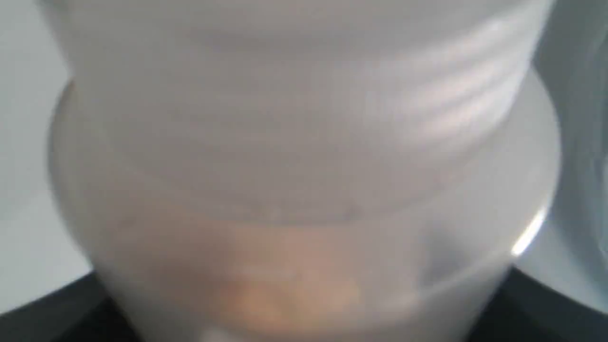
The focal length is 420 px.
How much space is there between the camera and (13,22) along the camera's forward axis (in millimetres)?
231

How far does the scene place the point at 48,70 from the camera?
0.249m

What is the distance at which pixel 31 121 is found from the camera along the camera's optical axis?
24.2 centimetres

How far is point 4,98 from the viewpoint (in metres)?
0.230

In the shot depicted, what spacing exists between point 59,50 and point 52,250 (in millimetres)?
120

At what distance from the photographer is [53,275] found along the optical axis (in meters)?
0.255

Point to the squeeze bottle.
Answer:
(304,156)

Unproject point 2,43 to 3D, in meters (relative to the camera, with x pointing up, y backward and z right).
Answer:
(0.063, -0.228, -0.162)

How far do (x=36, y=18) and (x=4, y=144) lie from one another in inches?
2.92

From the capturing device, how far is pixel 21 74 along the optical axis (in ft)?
0.776

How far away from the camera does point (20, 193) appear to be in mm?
238

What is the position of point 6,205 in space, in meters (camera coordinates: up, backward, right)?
(-0.024, -0.231, -0.162)

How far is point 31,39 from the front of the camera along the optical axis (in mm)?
240
